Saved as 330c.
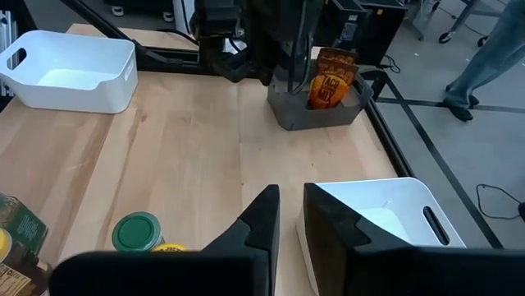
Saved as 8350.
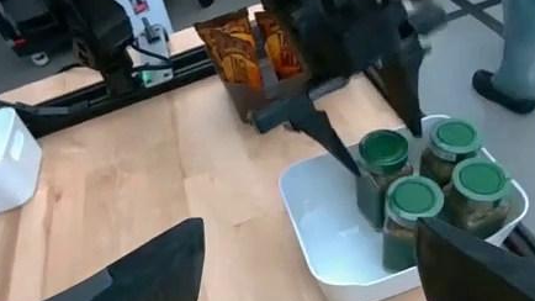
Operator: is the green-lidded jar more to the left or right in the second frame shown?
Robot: Right.
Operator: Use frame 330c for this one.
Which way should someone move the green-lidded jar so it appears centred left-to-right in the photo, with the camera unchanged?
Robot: Right.
